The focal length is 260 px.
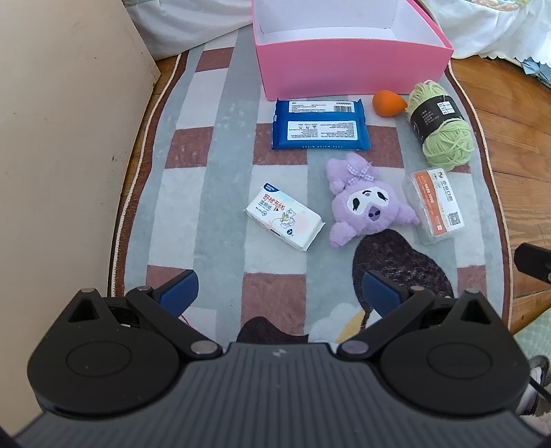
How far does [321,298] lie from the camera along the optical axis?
0.880ft

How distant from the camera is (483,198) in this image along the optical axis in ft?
0.943

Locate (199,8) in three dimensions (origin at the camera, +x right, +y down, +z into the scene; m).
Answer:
(-0.149, -0.389, 0.357)

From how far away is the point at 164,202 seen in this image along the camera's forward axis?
1.056 ft

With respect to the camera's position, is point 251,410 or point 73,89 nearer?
point 251,410

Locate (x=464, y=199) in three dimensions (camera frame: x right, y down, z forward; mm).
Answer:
(260, -18, 290)

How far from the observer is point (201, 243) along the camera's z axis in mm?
299

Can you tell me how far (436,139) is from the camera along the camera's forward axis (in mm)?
264

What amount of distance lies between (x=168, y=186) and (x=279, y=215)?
0.535 ft

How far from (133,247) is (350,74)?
0.377m

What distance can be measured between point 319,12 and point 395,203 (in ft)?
1.270

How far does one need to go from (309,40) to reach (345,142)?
0.136 meters

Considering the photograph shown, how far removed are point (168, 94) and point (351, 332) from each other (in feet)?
1.502

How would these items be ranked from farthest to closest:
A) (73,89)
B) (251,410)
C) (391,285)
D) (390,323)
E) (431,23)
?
(431,23)
(73,89)
(391,285)
(390,323)
(251,410)

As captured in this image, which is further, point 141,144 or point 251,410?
point 141,144

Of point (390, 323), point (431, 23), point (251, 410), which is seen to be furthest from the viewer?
point (431, 23)

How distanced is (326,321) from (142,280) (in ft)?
0.759

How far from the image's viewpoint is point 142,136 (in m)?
0.365

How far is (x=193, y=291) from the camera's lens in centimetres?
13.1

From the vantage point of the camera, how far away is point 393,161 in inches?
12.42

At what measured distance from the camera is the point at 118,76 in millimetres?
294

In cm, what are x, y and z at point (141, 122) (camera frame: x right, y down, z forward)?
(-23.2, -15.4, 37.5)
